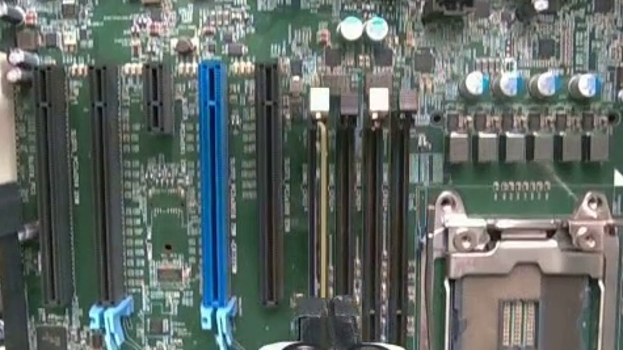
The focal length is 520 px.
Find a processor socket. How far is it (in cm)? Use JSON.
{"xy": [521, 303], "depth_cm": 19.7}
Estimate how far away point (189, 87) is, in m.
0.196
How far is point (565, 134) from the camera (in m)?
0.191
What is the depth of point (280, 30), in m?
0.194
